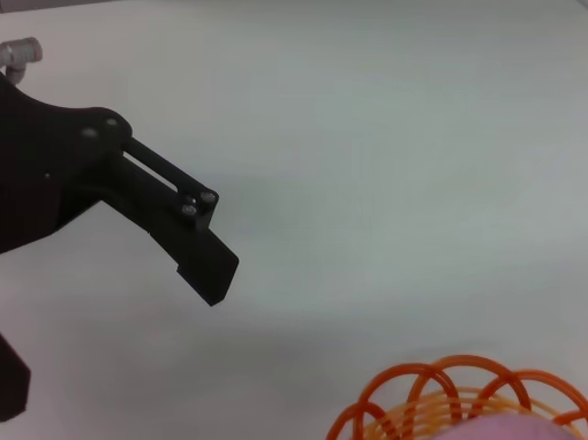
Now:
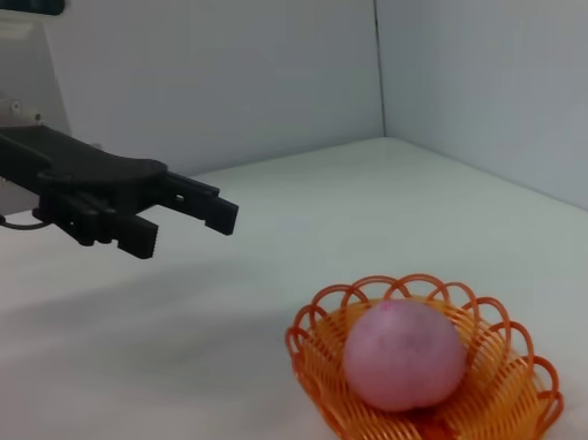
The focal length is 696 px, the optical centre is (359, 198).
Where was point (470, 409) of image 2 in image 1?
out of view
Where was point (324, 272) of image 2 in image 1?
[398, 240]
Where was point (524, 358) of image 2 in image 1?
out of view
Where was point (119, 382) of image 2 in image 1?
[59, 422]
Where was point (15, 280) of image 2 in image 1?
out of view
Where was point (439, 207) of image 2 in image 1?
[587, 133]
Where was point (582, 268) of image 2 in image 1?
out of view
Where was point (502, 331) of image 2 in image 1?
out of view
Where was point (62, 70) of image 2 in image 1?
out of view
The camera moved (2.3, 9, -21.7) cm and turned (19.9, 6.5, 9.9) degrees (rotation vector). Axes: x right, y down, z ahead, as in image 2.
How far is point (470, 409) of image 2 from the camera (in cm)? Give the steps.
In image 1: out of view, so can't triangulate
Depth ≈ 37.2 cm
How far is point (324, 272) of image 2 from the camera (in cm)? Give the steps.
In image 1: (398, 240)
Lens distortion: small
Without the rotation = (398, 240) rotated by (-19.9, -6.5, -9.9) degrees = (348, 496)
Shift in y = 496 − 272 = 224 px
Pixels from centre = 496 − 198 = 298 px
Depth = (focal length × move down − pixels from centre × move ahead) ÷ shift = (696 × 9 − 298 × (-21.7)) ÷ 224 = (6264 − (-6466.6)) ÷ 224 = 12730.6 ÷ 224 = 56.8 cm
